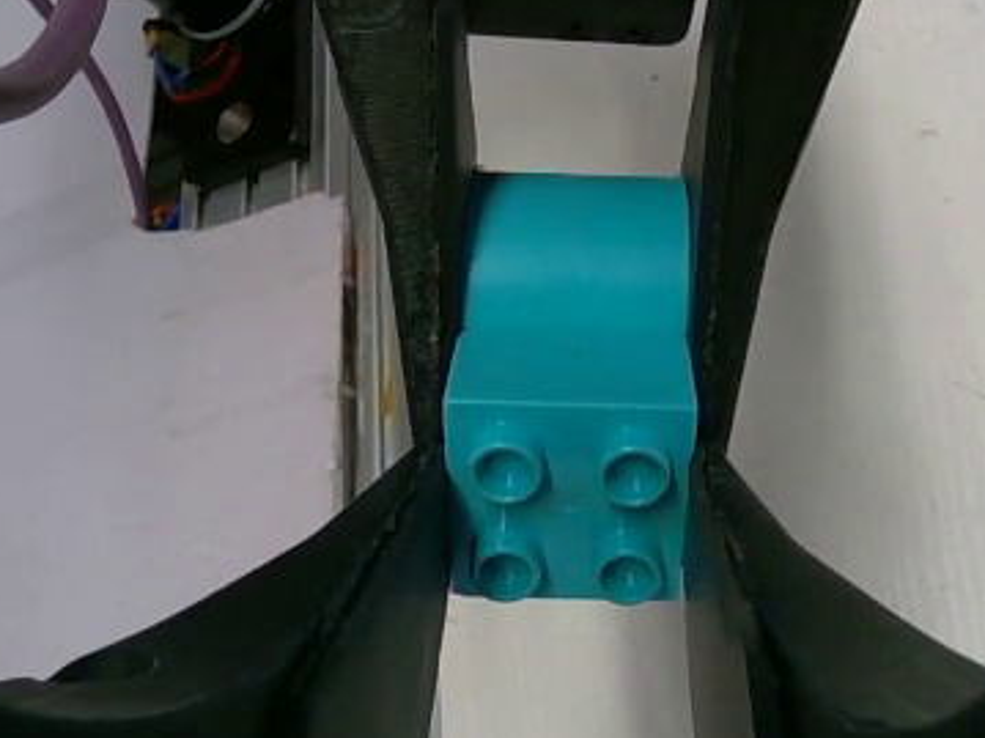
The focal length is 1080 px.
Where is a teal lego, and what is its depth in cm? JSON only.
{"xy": [569, 399], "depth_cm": 13.5}
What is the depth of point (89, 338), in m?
0.517
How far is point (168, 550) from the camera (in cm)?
45.3
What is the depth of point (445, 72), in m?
0.136
